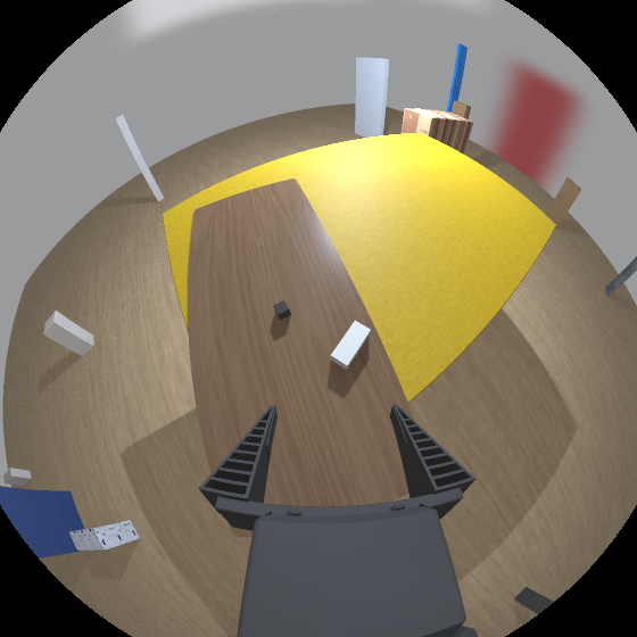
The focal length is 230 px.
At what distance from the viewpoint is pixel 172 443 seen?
848 mm

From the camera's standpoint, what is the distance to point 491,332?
102.5 cm

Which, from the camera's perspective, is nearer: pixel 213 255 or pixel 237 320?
pixel 237 320

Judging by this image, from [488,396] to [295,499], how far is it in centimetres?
110.3

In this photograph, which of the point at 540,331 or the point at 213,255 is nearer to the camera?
the point at 213,255

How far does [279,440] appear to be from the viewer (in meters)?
0.256

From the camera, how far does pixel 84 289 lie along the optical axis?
1390 mm

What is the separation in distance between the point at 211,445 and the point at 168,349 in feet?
3.513

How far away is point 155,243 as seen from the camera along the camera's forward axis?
1513mm

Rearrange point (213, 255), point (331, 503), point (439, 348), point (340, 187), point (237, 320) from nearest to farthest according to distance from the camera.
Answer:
point (331, 503) < point (439, 348) < point (237, 320) < point (213, 255) < point (340, 187)

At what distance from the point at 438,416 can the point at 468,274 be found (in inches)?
30.30

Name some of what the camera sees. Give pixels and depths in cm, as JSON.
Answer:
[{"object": "cube", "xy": [282, 309], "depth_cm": 32.0}, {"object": "block", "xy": [350, 345], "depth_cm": 29.0}]

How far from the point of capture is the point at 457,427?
2.727ft

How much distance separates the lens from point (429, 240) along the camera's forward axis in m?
0.401

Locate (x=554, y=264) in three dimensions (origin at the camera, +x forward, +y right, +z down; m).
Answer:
(1.251, 2.148, -0.492)

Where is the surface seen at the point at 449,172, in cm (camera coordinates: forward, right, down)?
(55.2, 42.5, -47.3)

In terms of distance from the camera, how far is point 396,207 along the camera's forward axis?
0.451m

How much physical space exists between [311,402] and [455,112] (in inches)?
94.35
